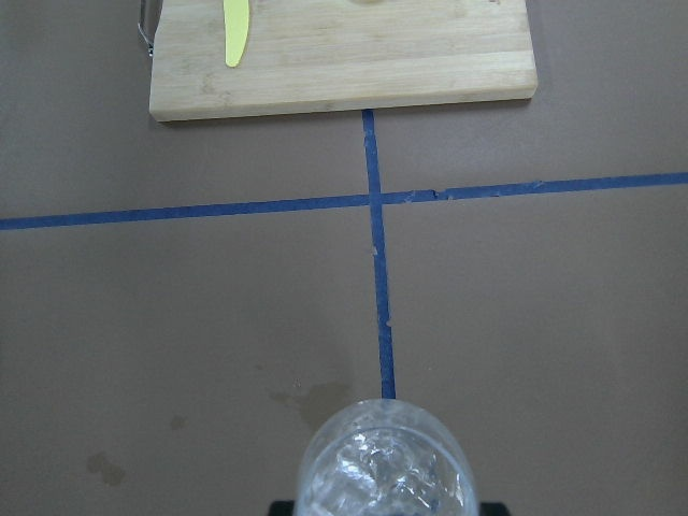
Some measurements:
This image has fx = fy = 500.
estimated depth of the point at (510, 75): 415 mm
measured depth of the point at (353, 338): 384 mm
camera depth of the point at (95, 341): 395 mm
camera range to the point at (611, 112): 421 mm
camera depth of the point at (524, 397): 367 mm
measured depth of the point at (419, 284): 392 mm
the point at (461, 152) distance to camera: 419 mm
